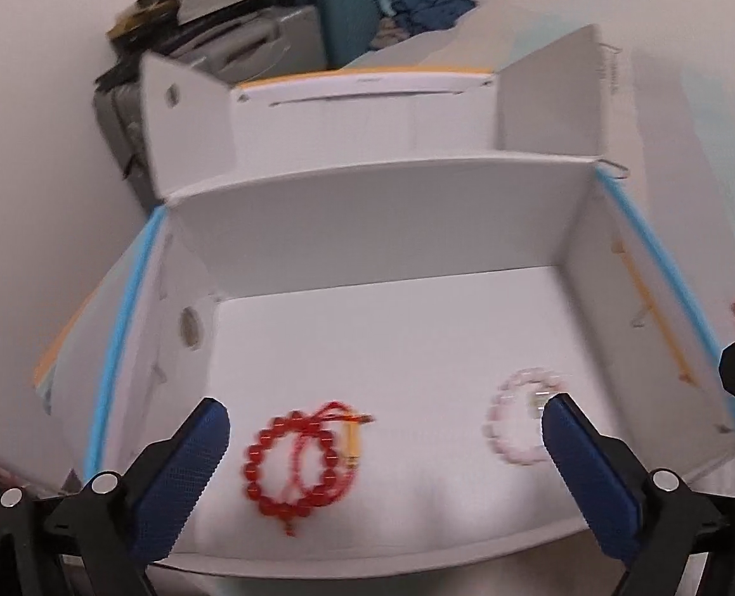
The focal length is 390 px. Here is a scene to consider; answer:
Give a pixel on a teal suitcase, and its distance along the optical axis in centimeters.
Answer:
[349,0], 70.6 centimeters

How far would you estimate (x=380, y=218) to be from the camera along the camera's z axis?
289mm

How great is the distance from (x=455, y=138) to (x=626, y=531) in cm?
48.3

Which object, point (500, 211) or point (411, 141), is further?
point (411, 141)

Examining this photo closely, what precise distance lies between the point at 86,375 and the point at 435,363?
1.170 feet

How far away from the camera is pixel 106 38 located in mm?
514

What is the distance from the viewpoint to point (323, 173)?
0.837 feet

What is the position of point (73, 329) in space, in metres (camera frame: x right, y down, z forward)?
(-0.355, 0.038, 0.371)

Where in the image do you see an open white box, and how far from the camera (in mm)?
(388, 215), 288 mm

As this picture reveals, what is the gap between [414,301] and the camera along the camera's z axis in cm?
33.1

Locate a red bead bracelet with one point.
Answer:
(298,467)

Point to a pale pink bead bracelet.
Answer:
(517, 418)

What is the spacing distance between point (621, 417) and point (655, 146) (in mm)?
517

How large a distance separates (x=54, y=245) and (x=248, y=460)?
2.224ft

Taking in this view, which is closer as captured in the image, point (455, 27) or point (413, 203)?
point (413, 203)

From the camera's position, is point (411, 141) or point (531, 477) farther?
point (411, 141)

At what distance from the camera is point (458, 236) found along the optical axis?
309mm

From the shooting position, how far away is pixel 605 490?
0.221 feet

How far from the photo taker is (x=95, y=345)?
0.350 m

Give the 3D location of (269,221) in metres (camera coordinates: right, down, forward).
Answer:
(-0.073, -0.057, 0.282)

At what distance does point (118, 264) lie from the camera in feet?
1.372
